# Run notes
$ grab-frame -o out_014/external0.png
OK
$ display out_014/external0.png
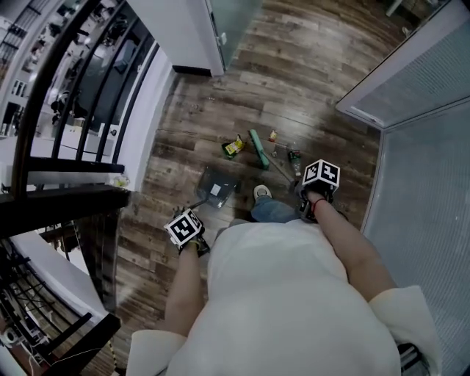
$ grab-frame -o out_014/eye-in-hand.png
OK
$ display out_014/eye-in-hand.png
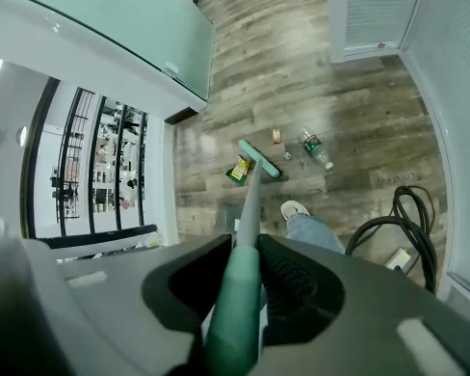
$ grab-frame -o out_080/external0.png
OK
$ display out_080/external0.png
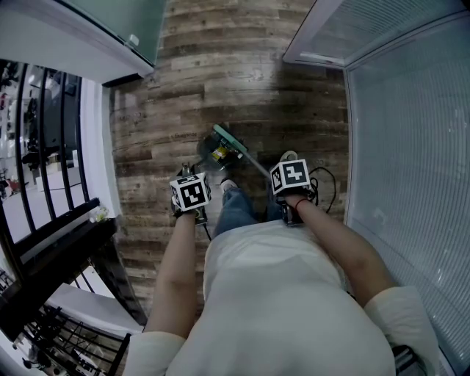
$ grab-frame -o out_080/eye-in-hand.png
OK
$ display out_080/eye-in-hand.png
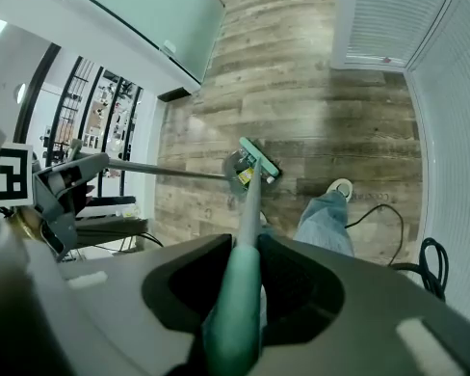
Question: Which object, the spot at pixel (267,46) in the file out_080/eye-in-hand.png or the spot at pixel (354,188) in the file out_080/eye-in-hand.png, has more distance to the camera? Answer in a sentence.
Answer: My answer is the spot at pixel (267,46) in the file out_080/eye-in-hand.png.

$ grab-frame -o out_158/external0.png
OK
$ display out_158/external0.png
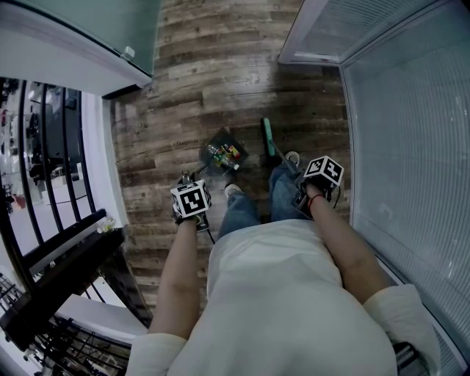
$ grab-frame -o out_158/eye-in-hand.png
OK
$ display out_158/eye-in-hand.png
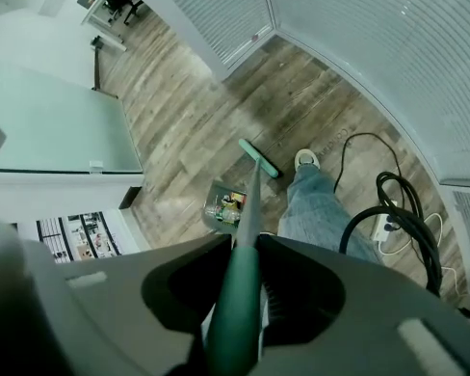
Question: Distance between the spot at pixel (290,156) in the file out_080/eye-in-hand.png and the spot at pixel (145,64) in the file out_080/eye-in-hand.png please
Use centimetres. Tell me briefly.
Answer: Close to 98.9 cm.

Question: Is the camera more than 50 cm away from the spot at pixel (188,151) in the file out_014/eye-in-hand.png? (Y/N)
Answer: Y

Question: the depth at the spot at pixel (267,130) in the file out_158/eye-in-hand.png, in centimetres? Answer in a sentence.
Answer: It's 66.2 cm away.

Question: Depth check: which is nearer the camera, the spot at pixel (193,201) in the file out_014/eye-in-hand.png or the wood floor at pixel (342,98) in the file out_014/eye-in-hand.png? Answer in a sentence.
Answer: The wood floor at pixel (342,98) in the file out_014/eye-in-hand.png is in front.

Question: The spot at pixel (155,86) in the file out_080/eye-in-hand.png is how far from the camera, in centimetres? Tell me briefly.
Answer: About 85.0 cm from the camera.

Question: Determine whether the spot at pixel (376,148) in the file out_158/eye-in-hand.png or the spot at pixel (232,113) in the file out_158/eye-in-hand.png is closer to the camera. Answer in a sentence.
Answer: That's the spot at pixel (376,148) in the file out_158/eye-in-hand.png.

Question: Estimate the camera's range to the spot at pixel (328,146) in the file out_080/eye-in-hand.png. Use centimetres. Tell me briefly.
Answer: Maybe 58.3 cm.

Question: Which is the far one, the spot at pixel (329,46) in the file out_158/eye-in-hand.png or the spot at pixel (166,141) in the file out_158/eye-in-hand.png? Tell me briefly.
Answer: Probably the spot at pixel (166,141) in the file out_158/eye-in-hand.png.

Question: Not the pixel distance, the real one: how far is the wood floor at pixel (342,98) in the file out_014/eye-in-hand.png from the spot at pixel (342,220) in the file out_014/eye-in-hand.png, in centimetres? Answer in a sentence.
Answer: I'd say 60.4 cm.

